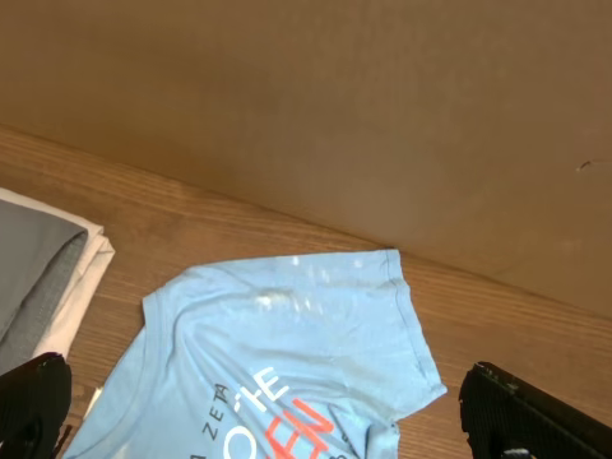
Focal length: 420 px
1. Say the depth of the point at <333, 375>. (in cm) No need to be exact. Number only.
46
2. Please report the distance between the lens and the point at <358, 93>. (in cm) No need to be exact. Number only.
34
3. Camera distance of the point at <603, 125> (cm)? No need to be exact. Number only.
33
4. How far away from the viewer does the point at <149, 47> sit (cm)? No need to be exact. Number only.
33
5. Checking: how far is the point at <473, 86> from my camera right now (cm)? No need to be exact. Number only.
32
